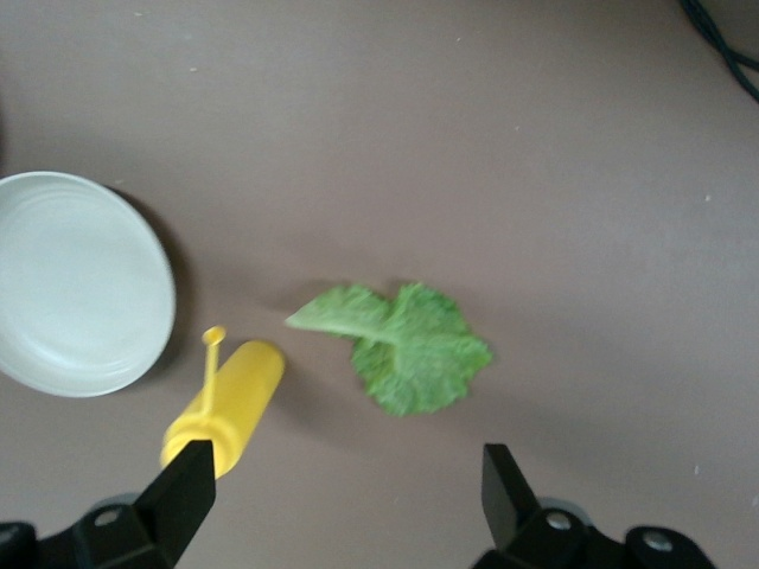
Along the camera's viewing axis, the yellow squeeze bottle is 12 inches out.
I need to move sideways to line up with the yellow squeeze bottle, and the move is 4 inches left.
